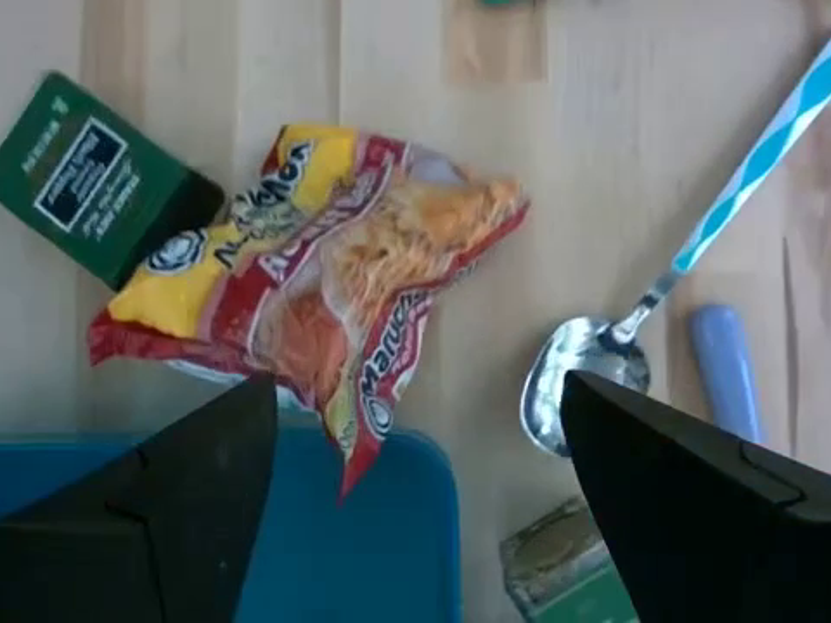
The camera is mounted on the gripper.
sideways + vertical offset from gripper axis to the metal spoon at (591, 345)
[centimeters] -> You'd move 7.0 cm right and 3.2 cm down.
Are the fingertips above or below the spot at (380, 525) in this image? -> The fingertips appear above the spot at (380, 525) in the image.
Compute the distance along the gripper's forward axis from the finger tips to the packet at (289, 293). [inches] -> That'd be 2.3 in.
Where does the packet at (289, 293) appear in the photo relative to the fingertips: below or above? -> The packet at (289, 293) appears above the fingertips in the photo.
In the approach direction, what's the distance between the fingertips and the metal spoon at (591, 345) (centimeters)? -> It's 9.9 cm.
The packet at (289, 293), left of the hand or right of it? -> Left, no doubt.
